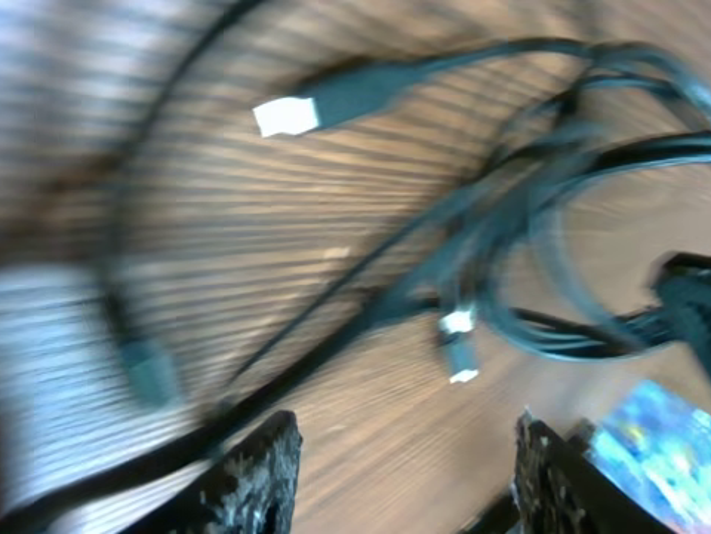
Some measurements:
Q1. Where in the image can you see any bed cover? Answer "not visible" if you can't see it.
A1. not visible

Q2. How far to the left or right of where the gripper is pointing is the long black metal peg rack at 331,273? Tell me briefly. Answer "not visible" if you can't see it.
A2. not visible

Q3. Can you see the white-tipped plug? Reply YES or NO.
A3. YES

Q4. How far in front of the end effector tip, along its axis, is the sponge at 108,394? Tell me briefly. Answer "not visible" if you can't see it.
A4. not visible

